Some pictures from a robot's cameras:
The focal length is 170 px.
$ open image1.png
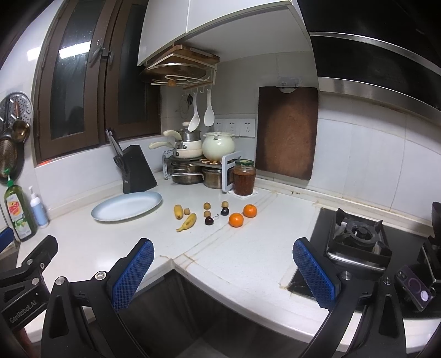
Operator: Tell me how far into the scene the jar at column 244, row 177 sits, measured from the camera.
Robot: 708 millimetres
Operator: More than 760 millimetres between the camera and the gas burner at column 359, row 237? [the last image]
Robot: no
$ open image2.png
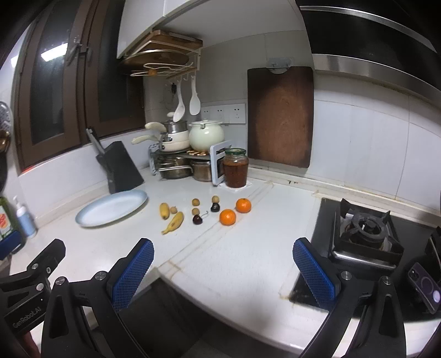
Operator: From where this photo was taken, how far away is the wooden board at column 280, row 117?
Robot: 583 millimetres
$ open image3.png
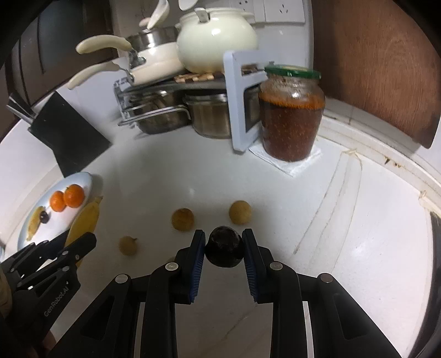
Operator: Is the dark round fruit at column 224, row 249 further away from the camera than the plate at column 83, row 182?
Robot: no
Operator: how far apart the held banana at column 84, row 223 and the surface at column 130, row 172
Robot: 172 millimetres
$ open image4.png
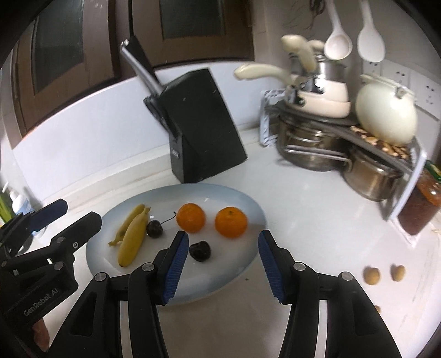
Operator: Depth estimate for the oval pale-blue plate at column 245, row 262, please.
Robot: 203 millimetres
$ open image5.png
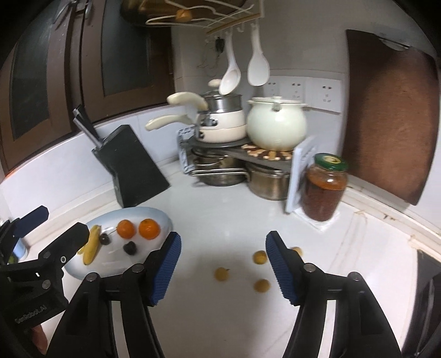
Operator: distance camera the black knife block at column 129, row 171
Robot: 413 millimetres
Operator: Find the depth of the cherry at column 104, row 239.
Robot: 316 millimetres
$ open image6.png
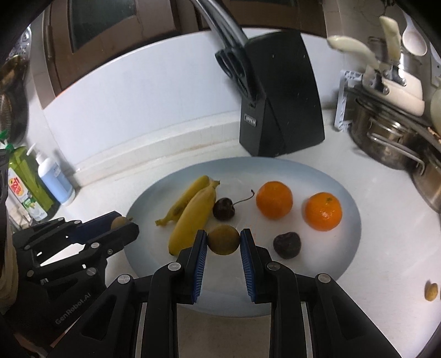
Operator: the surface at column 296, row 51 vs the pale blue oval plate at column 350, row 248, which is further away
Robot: the surface at column 296, row 51
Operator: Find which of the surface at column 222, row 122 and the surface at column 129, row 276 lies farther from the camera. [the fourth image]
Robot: the surface at column 222, row 122
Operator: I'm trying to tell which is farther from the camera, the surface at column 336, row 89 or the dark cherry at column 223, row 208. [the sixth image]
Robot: the surface at column 336, row 89
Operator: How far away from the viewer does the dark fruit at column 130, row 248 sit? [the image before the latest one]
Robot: 298 millimetres
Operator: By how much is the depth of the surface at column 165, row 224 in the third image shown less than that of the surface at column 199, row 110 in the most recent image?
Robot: 120 millimetres
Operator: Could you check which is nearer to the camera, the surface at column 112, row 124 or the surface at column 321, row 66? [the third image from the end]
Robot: the surface at column 321, row 66
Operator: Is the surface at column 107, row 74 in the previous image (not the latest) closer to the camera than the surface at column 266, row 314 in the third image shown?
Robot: no
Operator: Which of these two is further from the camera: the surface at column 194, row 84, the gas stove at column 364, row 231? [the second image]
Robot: the surface at column 194, row 84
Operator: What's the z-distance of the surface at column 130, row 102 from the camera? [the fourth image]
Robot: 301 millimetres
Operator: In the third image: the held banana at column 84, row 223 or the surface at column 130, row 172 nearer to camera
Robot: the held banana at column 84, row 223
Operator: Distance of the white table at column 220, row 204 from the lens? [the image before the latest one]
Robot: 454 millimetres
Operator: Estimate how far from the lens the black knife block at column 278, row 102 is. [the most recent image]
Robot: 226 millimetres
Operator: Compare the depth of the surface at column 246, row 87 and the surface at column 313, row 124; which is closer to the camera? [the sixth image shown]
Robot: the surface at column 246, row 87
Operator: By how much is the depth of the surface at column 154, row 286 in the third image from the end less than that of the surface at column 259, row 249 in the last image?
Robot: 26 millimetres
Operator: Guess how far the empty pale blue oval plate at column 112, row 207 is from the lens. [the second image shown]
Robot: 558 millimetres
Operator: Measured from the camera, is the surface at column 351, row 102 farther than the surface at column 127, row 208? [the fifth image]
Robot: no
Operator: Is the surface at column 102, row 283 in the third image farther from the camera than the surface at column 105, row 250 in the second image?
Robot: no
